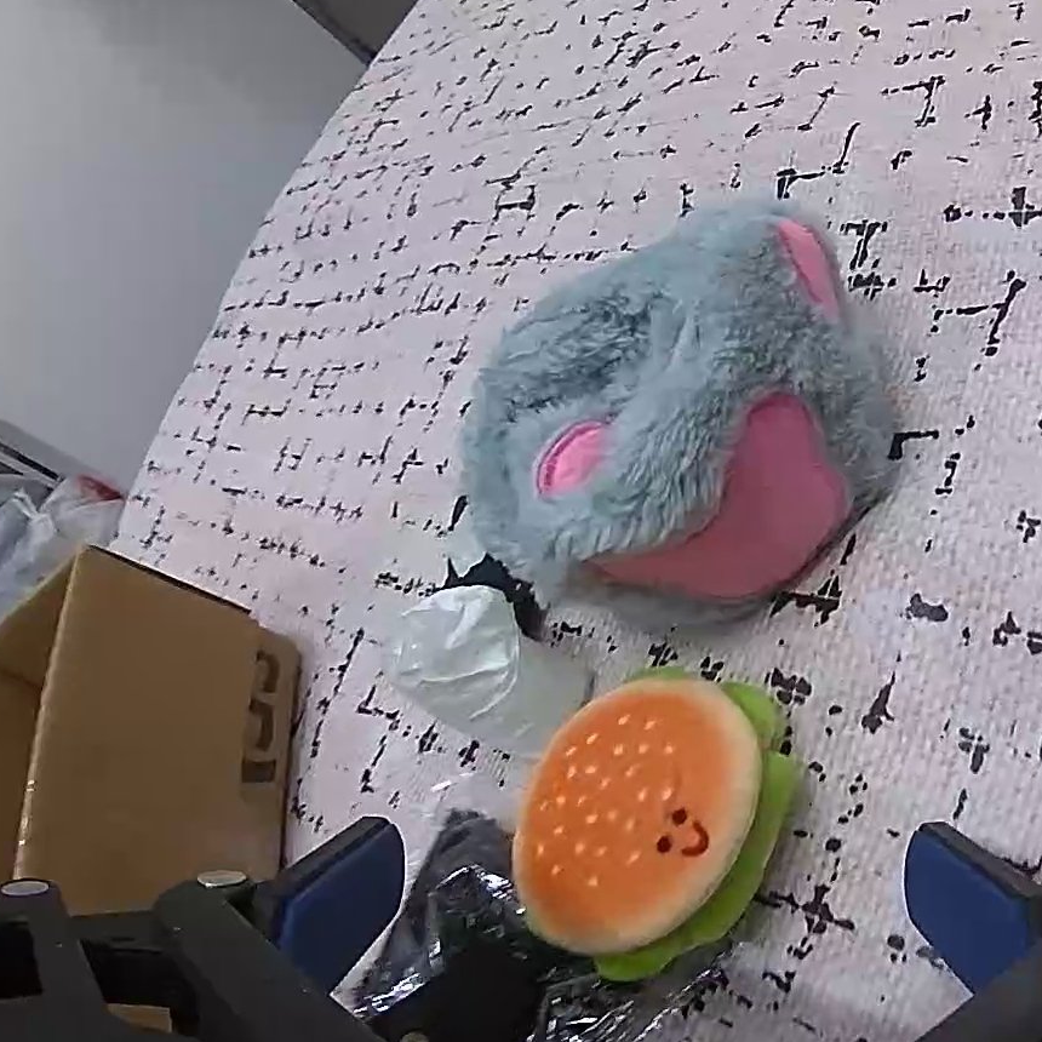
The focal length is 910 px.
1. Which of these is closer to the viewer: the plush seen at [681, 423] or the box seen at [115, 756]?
The plush is closest.
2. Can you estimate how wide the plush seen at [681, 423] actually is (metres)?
Around 0.090 metres, I'd say.
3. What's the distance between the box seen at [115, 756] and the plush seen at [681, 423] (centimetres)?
Around 20.4 centimetres, point to point.
